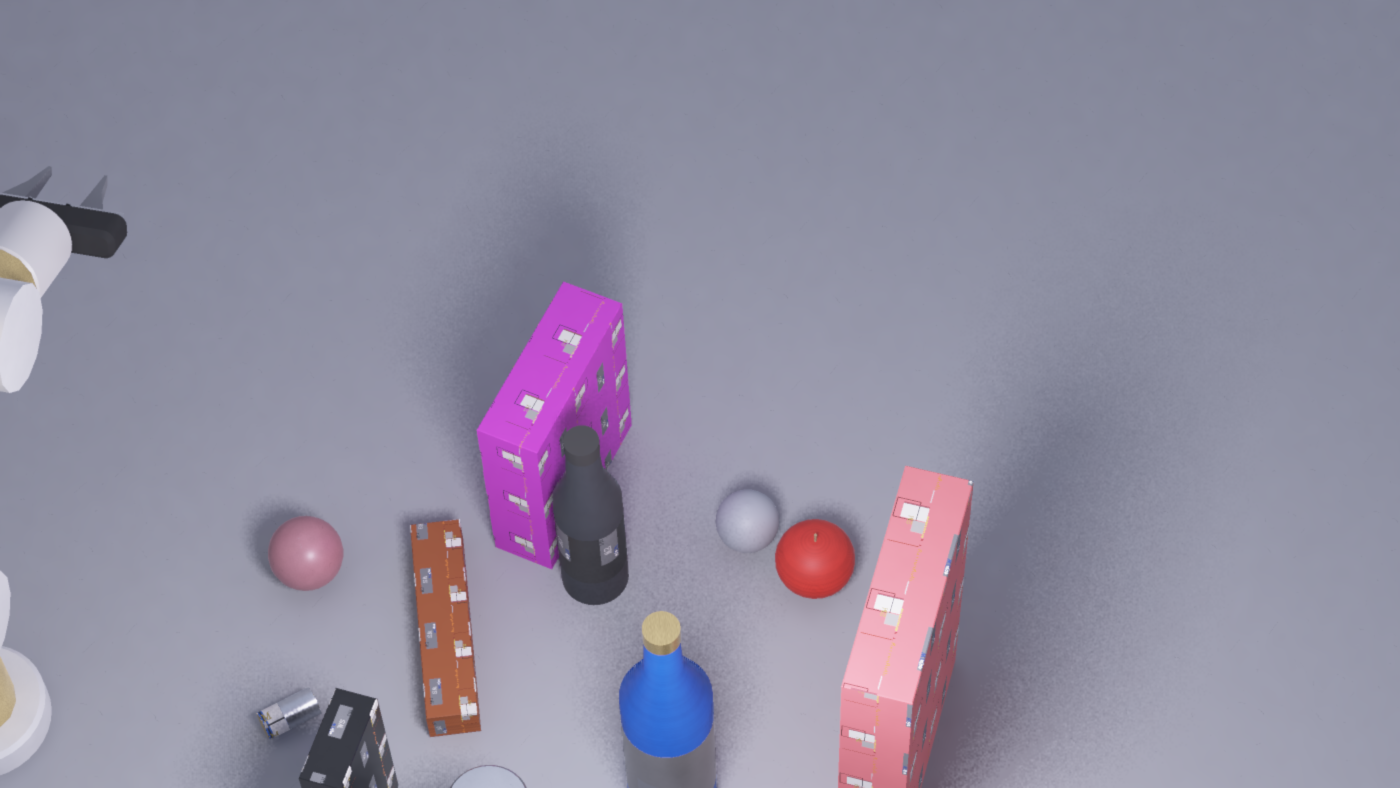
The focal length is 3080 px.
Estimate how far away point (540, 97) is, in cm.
304.8
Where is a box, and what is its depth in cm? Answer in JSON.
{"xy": [445, 628], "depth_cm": 268.9}
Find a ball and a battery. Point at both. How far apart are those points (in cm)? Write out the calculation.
Ball: pixel (305, 553), depth ≈ 270.4 cm
Battery: pixel (289, 713), depth ≈ 266.3 cm
Difference in the image plane ≈ 13.6 cm
Depth difference = 270.4 - 266.3 = 4.1 cm
Total distance = sqrt(difference in the image plane^2 + depth difference^2) = sqrt(13.6^2 + 4.1^2) = 14.2 cm
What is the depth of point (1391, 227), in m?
2.94
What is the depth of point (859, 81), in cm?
304.9
